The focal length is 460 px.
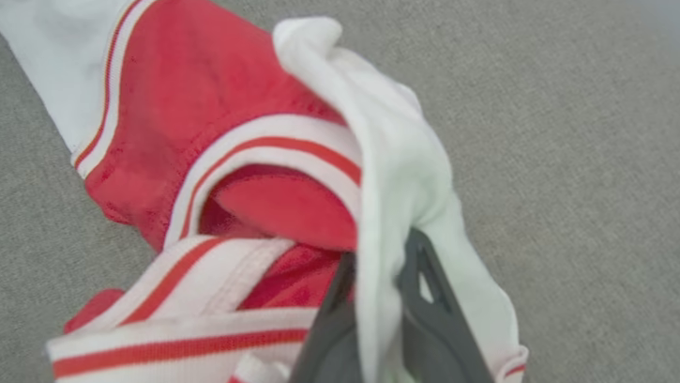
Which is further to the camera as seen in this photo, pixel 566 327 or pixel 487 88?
pixel 487 88

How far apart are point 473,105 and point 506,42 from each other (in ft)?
0.17

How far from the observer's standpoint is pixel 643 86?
0.27 metres

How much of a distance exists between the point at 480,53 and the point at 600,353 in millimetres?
173

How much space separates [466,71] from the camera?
25.4 cm

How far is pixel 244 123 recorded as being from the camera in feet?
0.47

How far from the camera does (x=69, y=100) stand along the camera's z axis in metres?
0.23

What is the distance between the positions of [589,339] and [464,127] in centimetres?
12.3

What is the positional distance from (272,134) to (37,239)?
147 millimetres

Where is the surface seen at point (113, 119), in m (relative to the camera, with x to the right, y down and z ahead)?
(-0.097, -0.030, 0.206)

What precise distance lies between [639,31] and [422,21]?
16.2cm

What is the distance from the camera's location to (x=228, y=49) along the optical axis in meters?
0.17

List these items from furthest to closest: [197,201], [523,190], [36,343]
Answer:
[523,190] → [36,343] → [197,201]

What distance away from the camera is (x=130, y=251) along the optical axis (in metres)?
0.21

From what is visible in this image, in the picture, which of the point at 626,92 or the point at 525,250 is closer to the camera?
the point at 525,250

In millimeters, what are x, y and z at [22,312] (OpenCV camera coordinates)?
(-137, 52, 204)

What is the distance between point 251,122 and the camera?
14.0 centimetres

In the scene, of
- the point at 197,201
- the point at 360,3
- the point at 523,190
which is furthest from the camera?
the point at 360,3

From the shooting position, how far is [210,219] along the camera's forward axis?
14.6 cm

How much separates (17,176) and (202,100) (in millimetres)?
121

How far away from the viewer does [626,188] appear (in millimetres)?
238

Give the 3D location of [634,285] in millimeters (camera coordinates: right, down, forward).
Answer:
(151, 48, 217)
